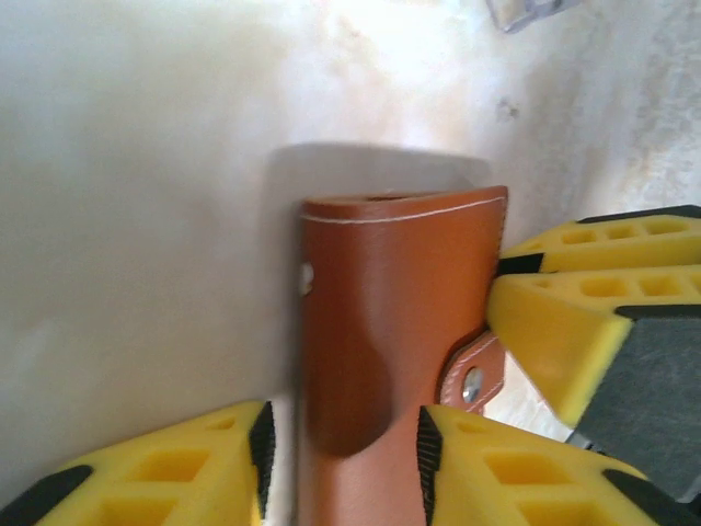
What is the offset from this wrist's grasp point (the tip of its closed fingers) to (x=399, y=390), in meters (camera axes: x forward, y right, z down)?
(0.003, 0.012, -0.006)

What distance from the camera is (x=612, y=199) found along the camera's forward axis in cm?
21.9

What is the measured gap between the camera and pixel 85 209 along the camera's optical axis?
61mm

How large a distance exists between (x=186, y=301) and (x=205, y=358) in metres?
0.01

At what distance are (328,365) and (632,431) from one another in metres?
0.08

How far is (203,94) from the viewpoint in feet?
0.22

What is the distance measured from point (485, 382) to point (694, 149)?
0.32 m

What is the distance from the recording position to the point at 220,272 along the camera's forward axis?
7.8 centimetres

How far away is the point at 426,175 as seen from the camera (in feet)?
0.36

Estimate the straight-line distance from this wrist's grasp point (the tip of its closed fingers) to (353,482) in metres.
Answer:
0.01

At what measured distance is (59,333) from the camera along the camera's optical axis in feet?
0.21

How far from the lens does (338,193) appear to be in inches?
3.64

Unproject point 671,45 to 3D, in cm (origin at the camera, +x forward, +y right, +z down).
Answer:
(22.0, 17.0, -11.4)

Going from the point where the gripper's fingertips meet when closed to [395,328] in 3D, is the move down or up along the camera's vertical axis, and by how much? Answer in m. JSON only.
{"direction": "up", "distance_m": 0.021}

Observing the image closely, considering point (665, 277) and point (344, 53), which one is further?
point (665, 277)

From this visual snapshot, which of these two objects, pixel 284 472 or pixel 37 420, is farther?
pixel 284 472

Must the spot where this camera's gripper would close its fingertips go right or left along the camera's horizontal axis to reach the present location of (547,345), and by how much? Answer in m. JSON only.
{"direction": "right", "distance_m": 0.052}

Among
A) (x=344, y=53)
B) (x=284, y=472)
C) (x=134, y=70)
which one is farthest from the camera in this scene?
(x=284, y=472)

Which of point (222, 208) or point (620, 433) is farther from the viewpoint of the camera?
point (620, 433)

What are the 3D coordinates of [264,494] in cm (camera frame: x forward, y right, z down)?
(8.7, -1.6, 4.7)

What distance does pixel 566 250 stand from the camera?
0.13 meters

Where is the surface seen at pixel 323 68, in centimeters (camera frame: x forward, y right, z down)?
(8.2, -0.4, -3.8)

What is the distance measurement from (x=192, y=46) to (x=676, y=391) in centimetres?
12.1

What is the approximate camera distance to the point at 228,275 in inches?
3.13

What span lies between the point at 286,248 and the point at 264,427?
0.04 metres

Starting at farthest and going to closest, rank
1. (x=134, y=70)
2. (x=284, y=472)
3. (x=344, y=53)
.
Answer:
1. (x=284, y=472)
2. (x=344, y=53)
3. (x=134, y=70)

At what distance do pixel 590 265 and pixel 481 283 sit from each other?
0.04 metres
